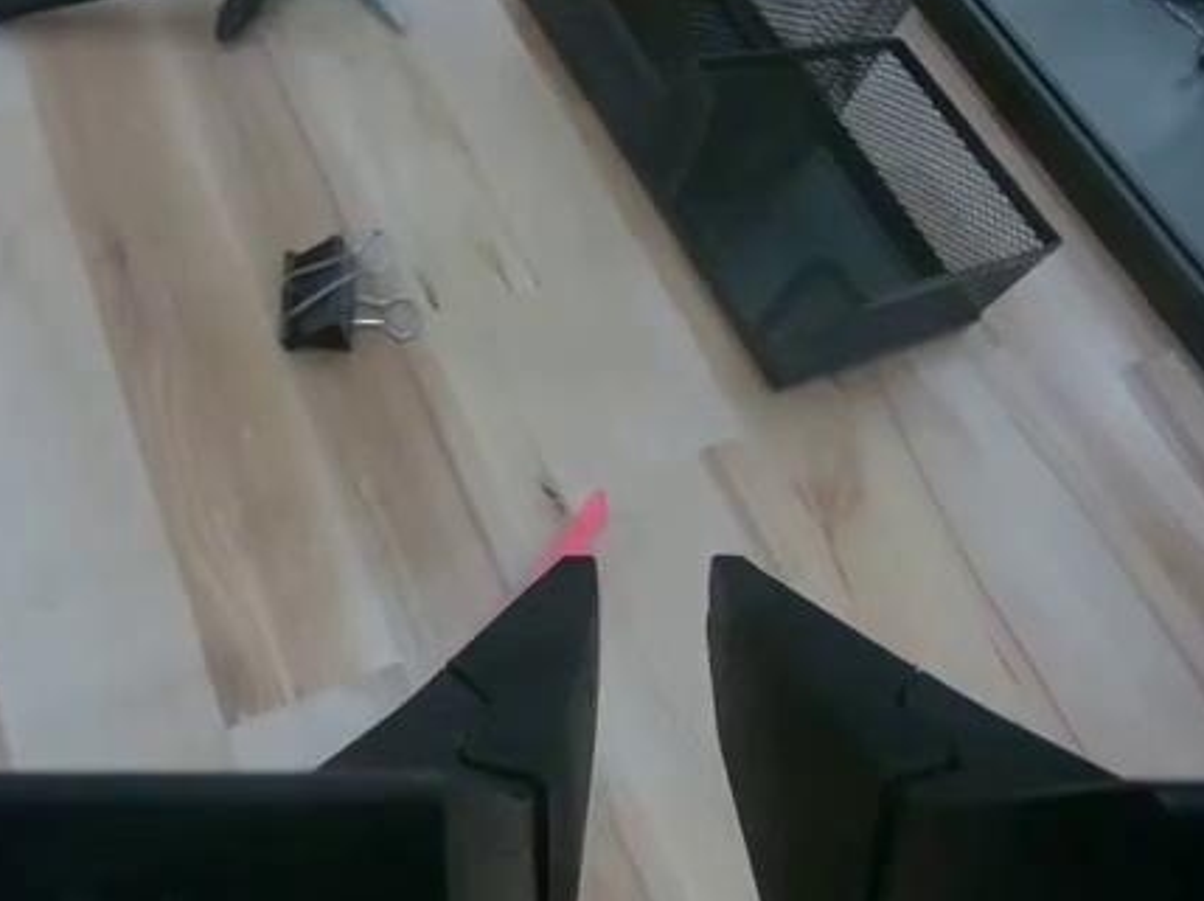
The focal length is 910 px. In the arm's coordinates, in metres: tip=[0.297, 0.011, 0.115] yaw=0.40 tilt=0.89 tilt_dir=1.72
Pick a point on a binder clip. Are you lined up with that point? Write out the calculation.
Binder clip: at (329, 310)
Spot straight below the gripper: (452, 754)
Error right in the picture ≈ -0.044 m
Error up in the picture ≈ 0.120 m
Picture right, in the arm's axes = (cos(yaw), sin(yaw)) = (cos(0.40), sin(0.40)) = (0.921, 0.389)
Picture up, in the arm's axes = (-sin(yaw), cos(yaw)) = (-0.389, 0.921)
Move = error right × picture right + error up × picture up = -0.044 × (0.921, 0.389) + 0.120 × (-0.389, 0.921) = (-0.087, 0.093) m
New position = tip + move = (0.297, 0.011) + (-0.087, 0.093) = (0.210, 0.104) m
Distance to move = √((-0.087)² + 0.093²) = 0.127 m
Lined up (within 0.02 m)? 0.127 ≥ 0.02, so no
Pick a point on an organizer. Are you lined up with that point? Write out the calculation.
Organizer: at (860, 225)
Spot straight below the gripper: (452, 754)
Error right in the picture ≈ 0.153 m
Error up in the picture ≈ 0.208 m
Picture right, in the arm's axes = (cos(yaw), sin(yaw)) = (cos(0.40), sin(0.40)) = (0.921, 0.389)
Picture up, in the arm's axes = (-sin(yaw), cos(yaw)) = (-0.389, 0.921)
Move = error right × picture right + error up × picture up = 0.153 × (0.921, 0.389) + 0.208 × (-0.389, 0.921) = (0.060, 0.251) m
New position = tip + move = (0.297, 0.011) + (0.060, 0.251) = (0.357, 0.262) m
Distance to move = √(0.060² + 0.251²) = 0.258 m
Lined up (within 0.02 m)? 0.258 ≥ 0.02, so no
